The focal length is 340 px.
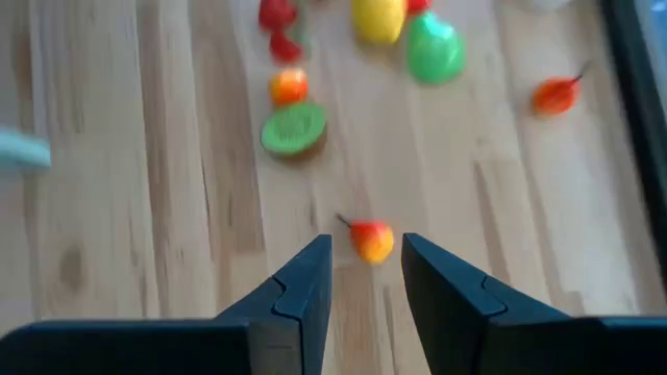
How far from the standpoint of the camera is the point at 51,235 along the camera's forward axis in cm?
26.4

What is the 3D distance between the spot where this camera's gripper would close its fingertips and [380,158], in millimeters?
179

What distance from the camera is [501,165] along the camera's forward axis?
0.284 m

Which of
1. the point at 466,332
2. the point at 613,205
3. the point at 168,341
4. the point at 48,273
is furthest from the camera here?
the point at 613,205

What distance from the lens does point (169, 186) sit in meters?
0.272

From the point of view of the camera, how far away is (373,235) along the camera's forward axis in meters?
0.249

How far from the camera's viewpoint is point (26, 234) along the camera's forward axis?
264mm

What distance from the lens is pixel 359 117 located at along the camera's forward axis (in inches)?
11.20

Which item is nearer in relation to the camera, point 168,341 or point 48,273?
point 168,341

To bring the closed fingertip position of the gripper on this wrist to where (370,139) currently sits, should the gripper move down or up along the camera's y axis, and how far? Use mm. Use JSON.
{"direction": "up", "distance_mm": 59}

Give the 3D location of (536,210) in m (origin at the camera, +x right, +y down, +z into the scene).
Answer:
(0.164, 0.019, 0.280)

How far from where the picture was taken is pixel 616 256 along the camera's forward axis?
0.911 feet

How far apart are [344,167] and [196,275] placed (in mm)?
146

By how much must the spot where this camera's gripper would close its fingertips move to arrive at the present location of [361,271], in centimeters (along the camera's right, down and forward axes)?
(0.7, 4.8, 16.1)

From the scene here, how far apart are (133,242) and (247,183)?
0.100m

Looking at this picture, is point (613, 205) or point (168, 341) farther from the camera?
point (613, 205)

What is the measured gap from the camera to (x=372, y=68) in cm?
29.0

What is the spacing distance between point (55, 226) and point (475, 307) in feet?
1.060

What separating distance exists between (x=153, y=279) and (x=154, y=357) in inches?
10.54

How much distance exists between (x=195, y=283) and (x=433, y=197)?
0.664ft

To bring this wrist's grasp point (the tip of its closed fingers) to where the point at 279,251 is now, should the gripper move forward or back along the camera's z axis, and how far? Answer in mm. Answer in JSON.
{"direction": "forward", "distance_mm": 161}

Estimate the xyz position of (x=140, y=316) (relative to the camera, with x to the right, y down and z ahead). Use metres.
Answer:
(-0.155, 0.100, 0.260)

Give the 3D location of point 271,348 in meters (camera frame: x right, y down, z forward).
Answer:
(-0.008, 0.019, 0.041)

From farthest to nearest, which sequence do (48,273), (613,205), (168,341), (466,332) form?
(613,205) > (48,273) > (466,332) > (168,341)

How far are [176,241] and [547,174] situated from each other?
311mm

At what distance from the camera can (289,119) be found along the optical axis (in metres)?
0.253
